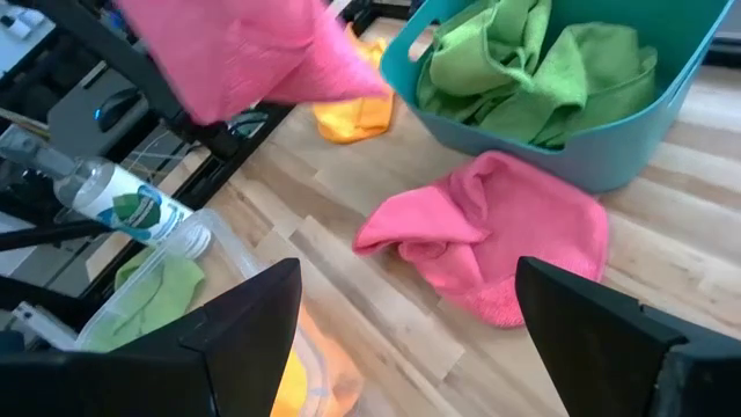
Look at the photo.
### Suppose a toy car drives from the pink towel seen at [500, 213] straight to the photo's right side. Does it have to cross the middle of the photo?
no

### Pushed sideways the short way to the frame's border, which border does the pink towel seen at [500, 213] hit, right or left?
right

